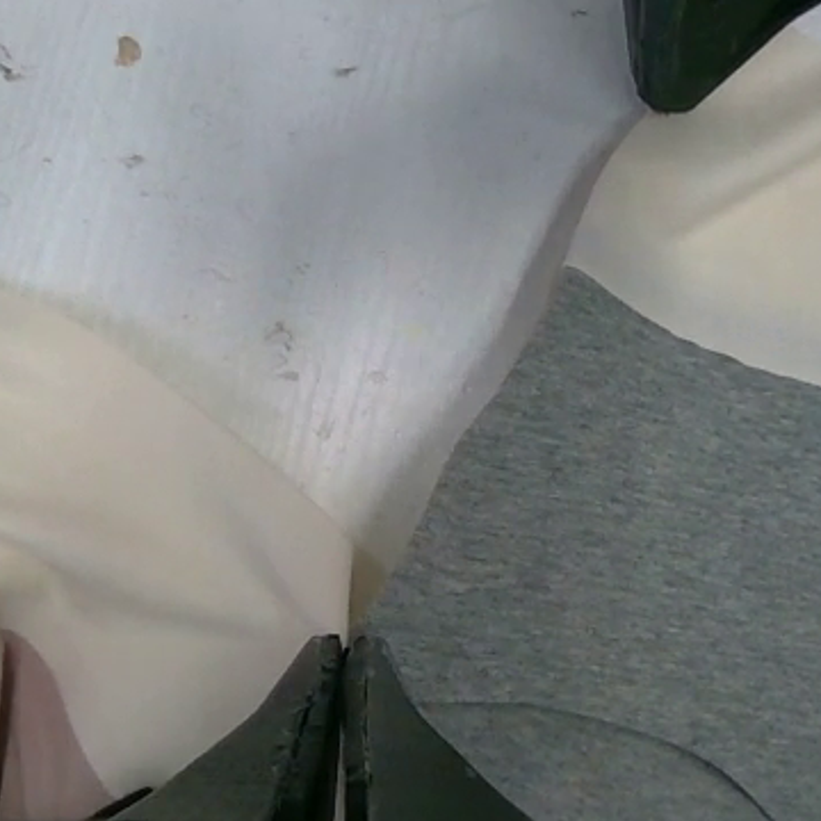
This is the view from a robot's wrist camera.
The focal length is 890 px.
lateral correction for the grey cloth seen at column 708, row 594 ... right
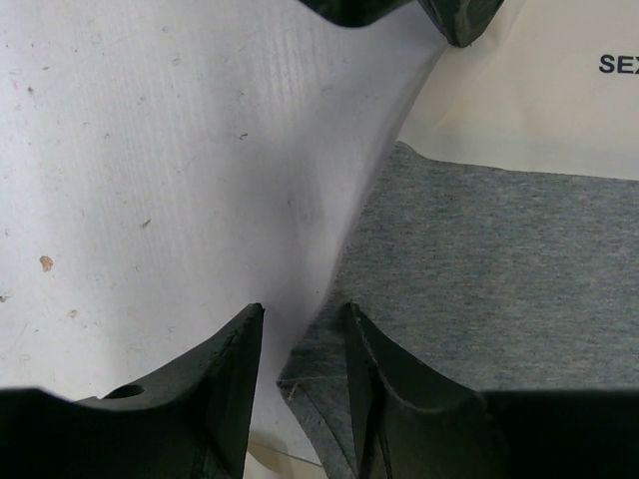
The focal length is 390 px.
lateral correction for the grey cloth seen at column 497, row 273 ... right
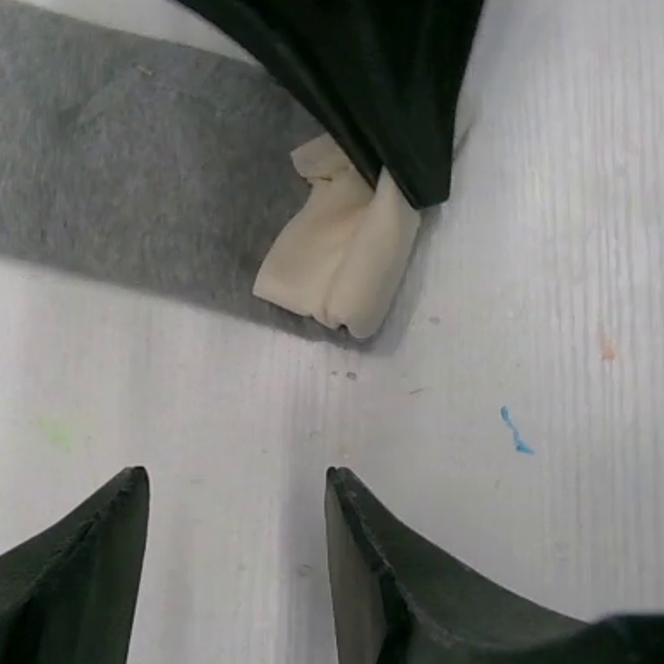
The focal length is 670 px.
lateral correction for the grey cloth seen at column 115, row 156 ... left
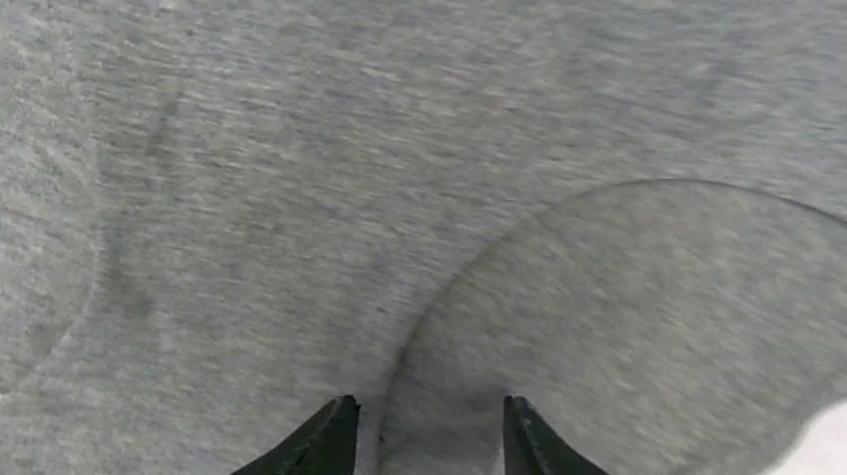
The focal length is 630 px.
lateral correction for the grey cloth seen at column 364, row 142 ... left
